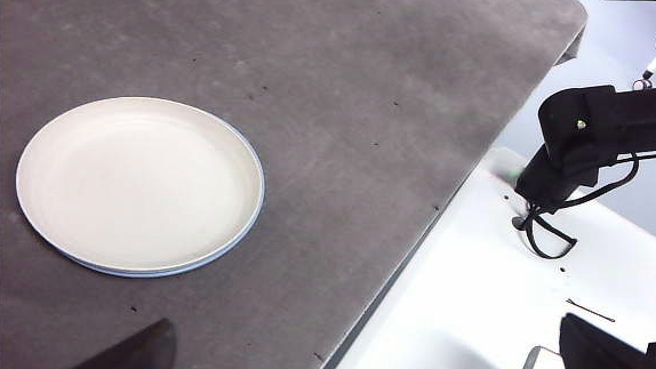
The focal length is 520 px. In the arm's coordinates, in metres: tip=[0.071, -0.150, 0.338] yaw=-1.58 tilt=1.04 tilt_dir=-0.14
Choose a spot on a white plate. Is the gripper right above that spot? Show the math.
White plate: at (144, 187)
Where the gripper would land: below the image
Error right in the image ≈ -0.152 m
Error up in the image ≈ 0.270 m
Image right, in the arm's axes = (cos(yaw), sin(yaw)) = (cos(-1.58), sin(-1.58)) = (-0.009, -1.000)
Image up, in the arm's axes = (-sin(yaw), cos(yaw)) = (1.000, -0.009)
Move = error right * image right + error up * image up = -0.152 * (-0.009, -1.000) + 0.270 * (1.000, -0.009) = (0.271, 0.150) m
Goal = tip + move = (0.071, -0.150) + (0.271, 0.150) = (0.342, 0.000) m
Distance to move = sqrt(0.271^2 + 0.150^2) = 0.310 m
Lined up (within 0.02 m)? 0.310 >= 0.02, so no
